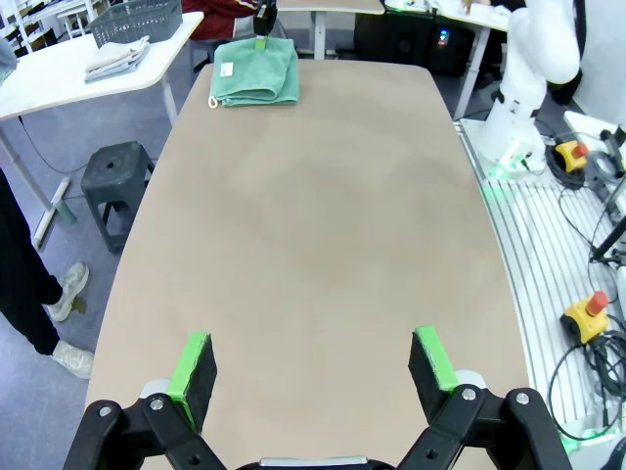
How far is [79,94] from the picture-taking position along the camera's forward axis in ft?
2.676

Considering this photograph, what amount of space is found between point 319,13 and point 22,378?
2.064 m

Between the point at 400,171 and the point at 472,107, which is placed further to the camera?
the point at 472,107

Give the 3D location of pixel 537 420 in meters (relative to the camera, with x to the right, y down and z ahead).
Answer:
(0.063, 0.050, 0.076)

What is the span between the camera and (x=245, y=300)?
470 mm

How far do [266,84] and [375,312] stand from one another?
0.525 meters

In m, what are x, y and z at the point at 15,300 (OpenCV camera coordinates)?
(-0.971, 0.190, 0.860)

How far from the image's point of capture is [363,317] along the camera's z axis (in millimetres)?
458

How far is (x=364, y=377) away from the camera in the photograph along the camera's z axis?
1.354 ft

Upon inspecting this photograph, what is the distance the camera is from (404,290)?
1.581 feet

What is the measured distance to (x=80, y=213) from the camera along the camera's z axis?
169.7 centimetres

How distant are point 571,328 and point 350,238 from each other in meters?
0.492

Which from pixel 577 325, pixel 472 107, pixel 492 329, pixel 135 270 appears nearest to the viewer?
pixel 492 329

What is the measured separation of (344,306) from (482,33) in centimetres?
189.1

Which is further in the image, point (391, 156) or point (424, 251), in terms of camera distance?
point (391, 156)

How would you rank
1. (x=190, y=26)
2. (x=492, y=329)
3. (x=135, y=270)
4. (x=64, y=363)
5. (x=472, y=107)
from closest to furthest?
(x=492, y=329), (x=135, y=270), (x=190, y=26), (x=64, y=363), (x=472, y=107)

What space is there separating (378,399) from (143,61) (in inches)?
42.45

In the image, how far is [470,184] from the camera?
0.602 meters

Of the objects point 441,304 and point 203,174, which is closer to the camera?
point 441,304

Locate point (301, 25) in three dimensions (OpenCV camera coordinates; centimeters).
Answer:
(-8.9, -196.5, 281.9)

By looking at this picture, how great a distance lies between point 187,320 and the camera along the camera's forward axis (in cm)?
45.1

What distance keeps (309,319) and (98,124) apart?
8.157ft

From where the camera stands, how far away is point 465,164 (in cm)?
63.2
